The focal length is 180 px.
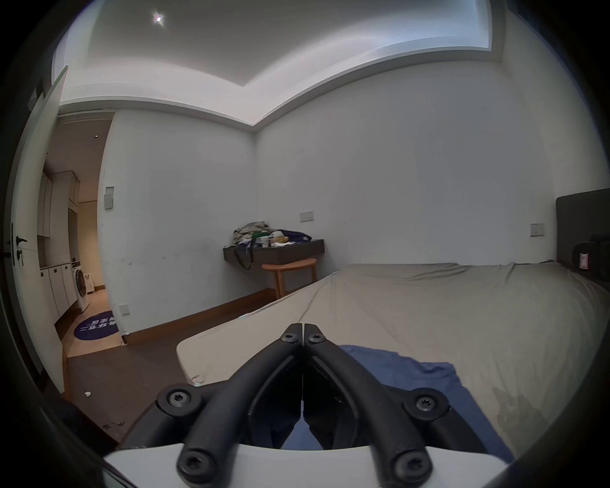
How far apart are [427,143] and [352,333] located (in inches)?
57.71

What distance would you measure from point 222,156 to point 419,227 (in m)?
2.204

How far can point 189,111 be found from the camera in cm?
139.8

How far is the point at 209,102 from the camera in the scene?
1.572m

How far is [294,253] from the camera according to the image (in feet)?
4.759

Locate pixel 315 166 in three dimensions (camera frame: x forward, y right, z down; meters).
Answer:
(1.724, 0.097, -0.801)

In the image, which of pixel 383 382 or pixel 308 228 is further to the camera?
pixel 308 228

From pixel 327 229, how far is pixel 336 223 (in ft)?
0.403

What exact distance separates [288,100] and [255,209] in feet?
4.624

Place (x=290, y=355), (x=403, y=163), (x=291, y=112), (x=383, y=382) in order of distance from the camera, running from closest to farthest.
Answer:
(x=290, y=355), (x=383, y=382), (x=403, y=163), (x=291, y=112)

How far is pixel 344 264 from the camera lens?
167.3cm

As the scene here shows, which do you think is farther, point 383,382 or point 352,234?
point 352,234

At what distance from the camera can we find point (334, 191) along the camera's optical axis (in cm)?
164.2

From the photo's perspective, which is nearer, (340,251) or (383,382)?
(383,382)

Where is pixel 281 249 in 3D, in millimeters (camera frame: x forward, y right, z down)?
(1362, -180, 31)

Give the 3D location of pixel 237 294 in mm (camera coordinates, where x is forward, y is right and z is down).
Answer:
(1975, -792, 584)

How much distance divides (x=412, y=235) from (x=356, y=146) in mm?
918

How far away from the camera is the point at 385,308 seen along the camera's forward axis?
2.268 ft

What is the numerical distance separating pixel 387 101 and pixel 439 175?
0.823 m

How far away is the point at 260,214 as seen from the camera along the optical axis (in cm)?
229.0

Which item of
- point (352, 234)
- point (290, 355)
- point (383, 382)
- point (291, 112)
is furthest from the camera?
point (291, 112)

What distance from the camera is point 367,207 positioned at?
1.474 m

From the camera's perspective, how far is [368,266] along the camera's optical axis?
1.446 meters
